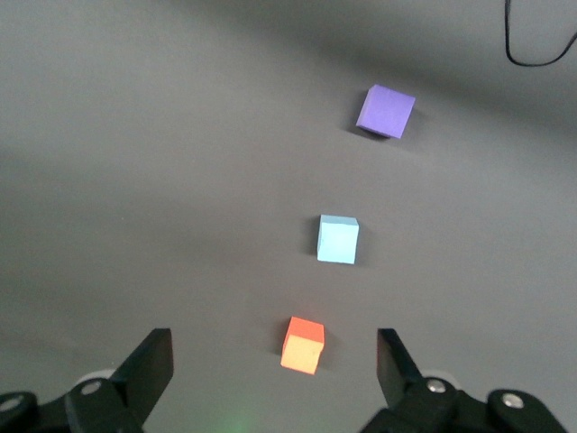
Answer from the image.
Taking depth into account, the purple block at pixel (385, 112) and the orange block at pixel (303, 345) are 39.5 centimetres apart.
A grasp on the orange block at pixel (303, 345) requires a jaw opening of about 6.3 centimetres.
Width-wise, the purple block at pixel (385, 112) comes in at 6.8 centimetres.
Measured from the camera, the blue block at pixel (339, 230) is 53.9 centimetres away.
